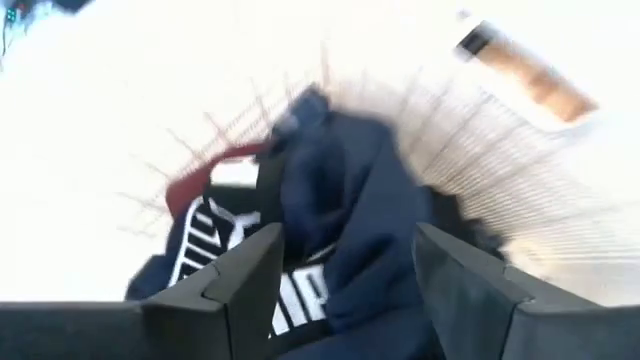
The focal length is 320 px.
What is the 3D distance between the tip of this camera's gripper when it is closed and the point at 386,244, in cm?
8.2

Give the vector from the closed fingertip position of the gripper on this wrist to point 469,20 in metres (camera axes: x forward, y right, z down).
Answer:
(0.049, 0.063, -0.100)

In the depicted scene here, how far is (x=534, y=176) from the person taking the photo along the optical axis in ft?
0.656

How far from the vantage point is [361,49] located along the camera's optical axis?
23.5cm

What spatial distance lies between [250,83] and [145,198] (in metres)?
0.115

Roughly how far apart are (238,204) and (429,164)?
0.172 meters

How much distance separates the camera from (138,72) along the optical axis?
172 millimetres

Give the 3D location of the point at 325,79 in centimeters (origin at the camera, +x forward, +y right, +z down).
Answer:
(31.1, 0.3, -10.0)

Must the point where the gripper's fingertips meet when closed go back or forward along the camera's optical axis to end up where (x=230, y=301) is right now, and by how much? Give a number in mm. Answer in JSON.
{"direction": "back", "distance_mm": 50}

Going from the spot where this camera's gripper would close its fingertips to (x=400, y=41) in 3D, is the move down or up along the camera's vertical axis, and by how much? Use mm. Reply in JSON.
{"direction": "up", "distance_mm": 108}

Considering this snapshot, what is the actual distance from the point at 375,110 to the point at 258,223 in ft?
0.486

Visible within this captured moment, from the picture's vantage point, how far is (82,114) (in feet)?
0.537

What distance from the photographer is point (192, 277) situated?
67 mm

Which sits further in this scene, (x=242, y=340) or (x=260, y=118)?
(x=260, y=118)

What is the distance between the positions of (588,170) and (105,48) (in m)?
0.250

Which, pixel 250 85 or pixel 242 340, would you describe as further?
pixel 250 85

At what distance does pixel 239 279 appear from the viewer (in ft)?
0.218

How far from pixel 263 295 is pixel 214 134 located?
19.6 centimetres

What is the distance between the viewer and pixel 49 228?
0.192 m

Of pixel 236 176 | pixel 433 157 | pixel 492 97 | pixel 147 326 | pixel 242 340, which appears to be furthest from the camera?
pixel 433 157

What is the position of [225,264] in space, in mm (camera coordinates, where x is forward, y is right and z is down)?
(73, -22, 18)

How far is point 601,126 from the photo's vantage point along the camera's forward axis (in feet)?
0.483

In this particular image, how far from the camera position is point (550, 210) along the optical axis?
0.694ft

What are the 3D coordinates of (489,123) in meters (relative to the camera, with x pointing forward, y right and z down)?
(0.198, 0.103, -0.037)

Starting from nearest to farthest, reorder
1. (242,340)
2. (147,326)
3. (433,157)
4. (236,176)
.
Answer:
(147,326) → (242,340) → (236,176) → (433,157)

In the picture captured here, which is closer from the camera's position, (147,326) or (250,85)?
(147,326)

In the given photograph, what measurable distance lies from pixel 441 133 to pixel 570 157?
0.085 meters
